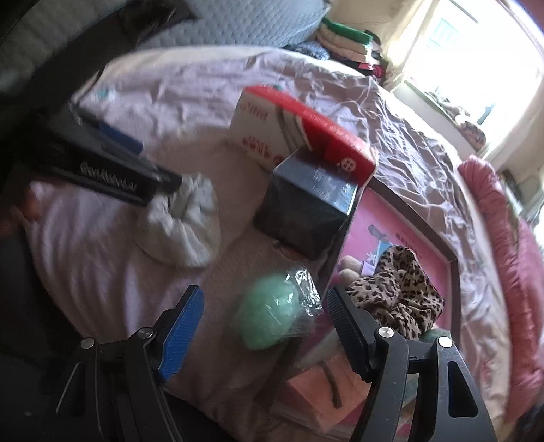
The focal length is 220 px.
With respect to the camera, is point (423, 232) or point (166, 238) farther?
point (423, 232)

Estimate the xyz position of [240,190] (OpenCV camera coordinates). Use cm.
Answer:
(-3.3, -3.3, 23.1)

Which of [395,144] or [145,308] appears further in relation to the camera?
[395,144]

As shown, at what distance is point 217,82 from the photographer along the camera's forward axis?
37.9 centimetres

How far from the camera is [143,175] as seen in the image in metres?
0.097

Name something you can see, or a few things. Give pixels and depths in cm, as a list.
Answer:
- dark-framed tray [413,219]: 28.8 cm
- leopard-print cloth [399,290]: 13.0 cm

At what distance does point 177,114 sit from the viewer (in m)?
0.271

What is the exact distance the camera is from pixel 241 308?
136 mm

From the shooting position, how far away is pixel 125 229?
0.155 meters

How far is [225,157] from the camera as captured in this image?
253 mm

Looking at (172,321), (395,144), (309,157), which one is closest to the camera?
(172,321)

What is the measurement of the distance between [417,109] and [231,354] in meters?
3.106

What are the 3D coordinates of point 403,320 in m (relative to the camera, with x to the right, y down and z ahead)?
(0.087, 0.064, 0.114)

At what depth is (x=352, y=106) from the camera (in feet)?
1.686

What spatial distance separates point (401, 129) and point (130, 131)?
82.3 cm

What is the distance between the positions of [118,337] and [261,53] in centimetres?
72.8

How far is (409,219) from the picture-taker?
0.291 metres

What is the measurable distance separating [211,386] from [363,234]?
0.743 ft
